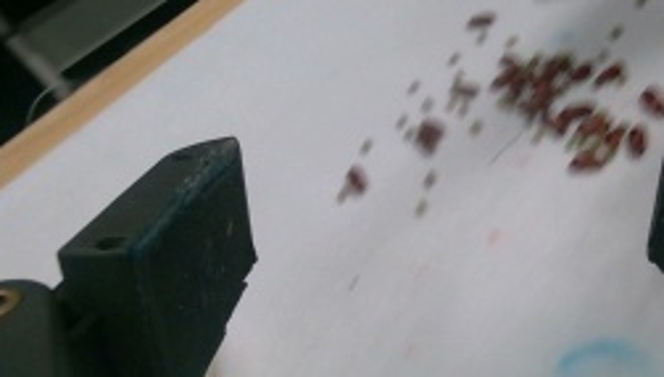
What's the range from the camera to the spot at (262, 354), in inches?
I'd estimate 9.5 inches.

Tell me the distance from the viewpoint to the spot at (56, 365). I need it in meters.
Looks like 0.065 meters.

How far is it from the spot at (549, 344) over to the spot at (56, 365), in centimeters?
Estimated: 17.1 centimeters.

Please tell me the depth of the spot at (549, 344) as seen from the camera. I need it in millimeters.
Around 194 millimeters.

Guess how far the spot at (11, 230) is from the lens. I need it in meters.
Estimated at 0.373 meters.

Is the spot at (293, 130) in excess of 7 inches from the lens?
yep

